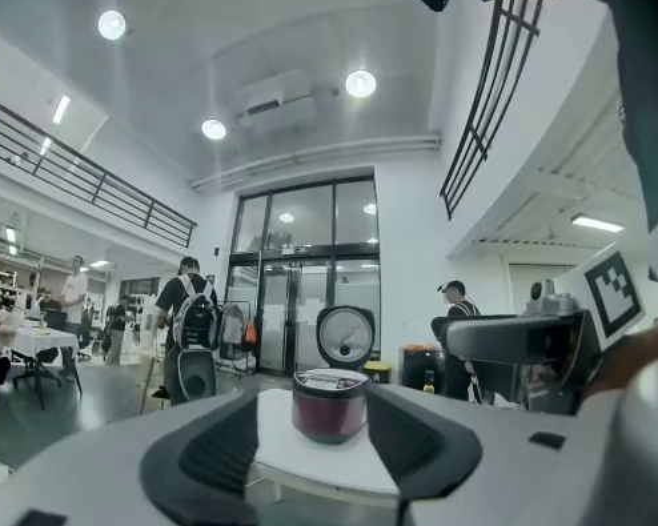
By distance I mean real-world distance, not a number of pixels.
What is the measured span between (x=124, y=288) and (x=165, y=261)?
139.96 inches

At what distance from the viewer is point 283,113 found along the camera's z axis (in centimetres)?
343.9

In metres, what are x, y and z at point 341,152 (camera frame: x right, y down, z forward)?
(0.293, -2.360, 4.074)

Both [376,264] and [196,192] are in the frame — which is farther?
[196,192]

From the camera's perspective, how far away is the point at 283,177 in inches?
177.26

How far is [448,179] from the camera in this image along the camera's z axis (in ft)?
10.440

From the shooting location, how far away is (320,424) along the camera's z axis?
1.467 ft

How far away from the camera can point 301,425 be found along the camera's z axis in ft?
1.536

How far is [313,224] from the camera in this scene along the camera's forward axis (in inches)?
174.16

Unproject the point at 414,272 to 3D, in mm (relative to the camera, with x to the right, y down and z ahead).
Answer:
(1502, 144, 3406)

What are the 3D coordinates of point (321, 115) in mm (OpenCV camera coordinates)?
(-101, -3087, 3751)

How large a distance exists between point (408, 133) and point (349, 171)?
147.1cm

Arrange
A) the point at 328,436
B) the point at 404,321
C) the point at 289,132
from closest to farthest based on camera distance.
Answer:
the point at 328,436
the point at 404,321
the point at 289,132

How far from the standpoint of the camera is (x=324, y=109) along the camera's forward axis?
3.635 m

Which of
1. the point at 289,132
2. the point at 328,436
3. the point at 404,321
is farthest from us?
the point at 289,132

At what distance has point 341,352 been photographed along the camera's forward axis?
2.747 ft

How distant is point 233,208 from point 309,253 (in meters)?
2.470

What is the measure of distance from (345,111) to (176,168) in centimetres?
432.5

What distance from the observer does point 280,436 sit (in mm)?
486

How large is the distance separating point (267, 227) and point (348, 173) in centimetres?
224.2

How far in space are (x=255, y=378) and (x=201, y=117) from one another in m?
5.686

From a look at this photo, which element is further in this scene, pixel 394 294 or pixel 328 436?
pixel 394 294

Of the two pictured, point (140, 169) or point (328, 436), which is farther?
point (140, 169)
